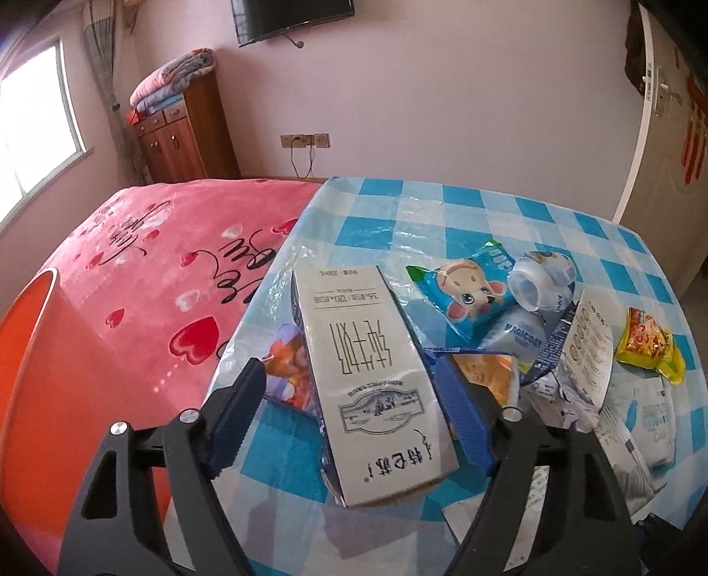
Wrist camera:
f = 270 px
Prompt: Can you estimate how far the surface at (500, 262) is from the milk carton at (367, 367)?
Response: about 6.2 in

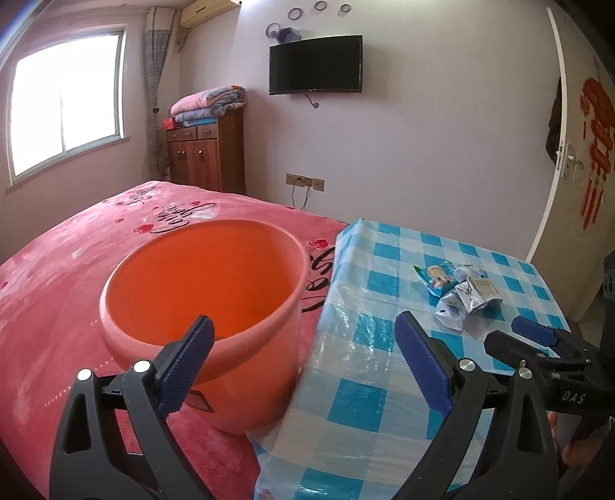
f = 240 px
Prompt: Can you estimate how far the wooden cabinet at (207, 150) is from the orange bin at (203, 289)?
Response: about 74.0 in

